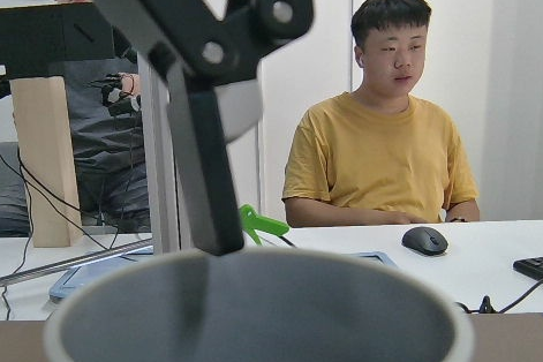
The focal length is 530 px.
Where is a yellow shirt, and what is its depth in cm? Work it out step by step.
Position in the image: (357, 157)
Endpoints: (294, 139), (468, 166)
Span in pixels = sqrt((468 - 294)^2 + (166 - 139)^2) = 176 px
Real span ≈ 53.0 cm
Distance = focal length * real span / span in pixels = 530 * 53.0 / 176 = 159.6 cm
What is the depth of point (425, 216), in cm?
152.2
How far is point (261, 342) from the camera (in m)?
0.15
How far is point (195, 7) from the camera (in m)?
0.13
